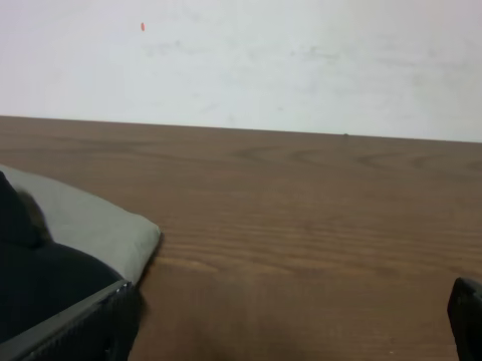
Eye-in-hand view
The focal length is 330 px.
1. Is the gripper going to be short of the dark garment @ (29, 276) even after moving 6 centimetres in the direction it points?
yes
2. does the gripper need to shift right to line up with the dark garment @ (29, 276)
no
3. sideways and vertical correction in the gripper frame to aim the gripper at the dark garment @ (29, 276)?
15.5 centimetres to the left / 6.5 centimetres down
